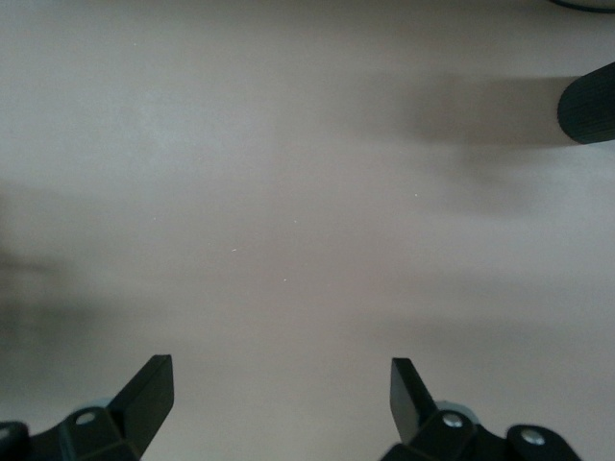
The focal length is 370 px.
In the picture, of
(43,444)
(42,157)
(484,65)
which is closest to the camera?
(43,444)

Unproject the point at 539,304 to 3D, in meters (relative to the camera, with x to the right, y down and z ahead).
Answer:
(0.353, 0.112, 0.568)

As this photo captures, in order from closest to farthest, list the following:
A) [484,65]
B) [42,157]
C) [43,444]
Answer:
[43,444]
[484,65]
[42,157]

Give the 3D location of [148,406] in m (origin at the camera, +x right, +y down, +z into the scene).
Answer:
(-0.056, 0.061, 0.128)

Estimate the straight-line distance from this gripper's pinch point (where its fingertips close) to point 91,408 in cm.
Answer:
7.6

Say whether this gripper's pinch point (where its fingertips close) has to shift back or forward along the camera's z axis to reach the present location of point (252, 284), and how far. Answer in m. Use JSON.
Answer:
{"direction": "forward", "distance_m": 0.415}

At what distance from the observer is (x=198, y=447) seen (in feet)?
2.02

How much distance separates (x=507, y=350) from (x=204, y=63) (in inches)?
25.04

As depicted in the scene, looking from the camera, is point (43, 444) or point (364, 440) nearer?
point (43, 444)

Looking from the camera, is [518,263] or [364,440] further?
[364,440]

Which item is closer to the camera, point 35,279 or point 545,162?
point 545,162

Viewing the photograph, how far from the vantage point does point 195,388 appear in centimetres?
60.4

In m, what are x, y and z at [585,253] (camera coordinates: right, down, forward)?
(0.416, 0.032, 0.556)

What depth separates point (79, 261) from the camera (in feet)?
1.92

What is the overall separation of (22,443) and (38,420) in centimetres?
69.2

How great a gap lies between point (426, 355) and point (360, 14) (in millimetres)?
521

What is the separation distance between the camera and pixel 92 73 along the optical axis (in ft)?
1.80

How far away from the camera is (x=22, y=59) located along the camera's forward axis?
1.807 feet

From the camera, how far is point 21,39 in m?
0.55

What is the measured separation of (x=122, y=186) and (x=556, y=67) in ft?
2.18

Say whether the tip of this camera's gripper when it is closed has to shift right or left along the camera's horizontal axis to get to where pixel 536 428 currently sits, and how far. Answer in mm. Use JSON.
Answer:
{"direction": "right", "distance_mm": 71}

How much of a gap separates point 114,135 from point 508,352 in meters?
0.69

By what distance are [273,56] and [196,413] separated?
1.890ft

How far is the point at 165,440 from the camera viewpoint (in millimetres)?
618

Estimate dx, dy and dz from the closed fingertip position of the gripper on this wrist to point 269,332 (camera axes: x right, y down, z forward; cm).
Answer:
(-5.3, 10.0, 42.4)

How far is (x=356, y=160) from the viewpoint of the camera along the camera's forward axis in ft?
1.81

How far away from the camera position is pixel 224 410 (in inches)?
23.91
